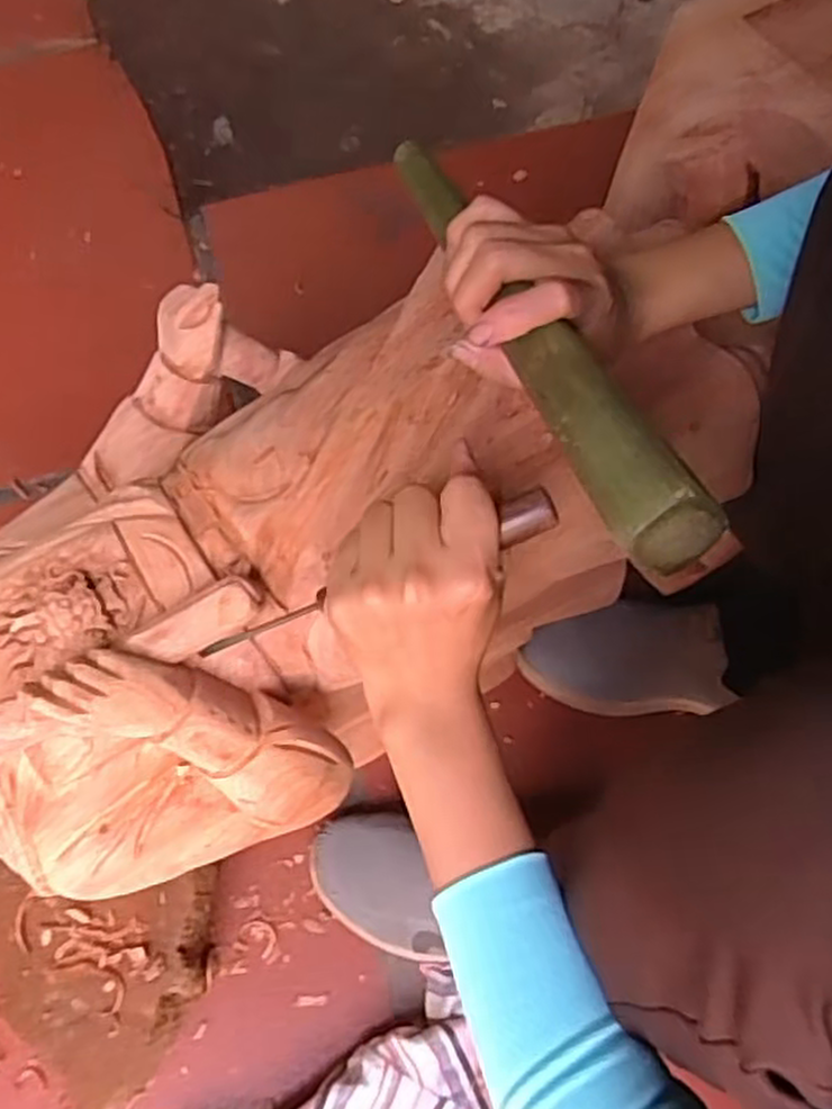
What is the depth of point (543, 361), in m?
0.395
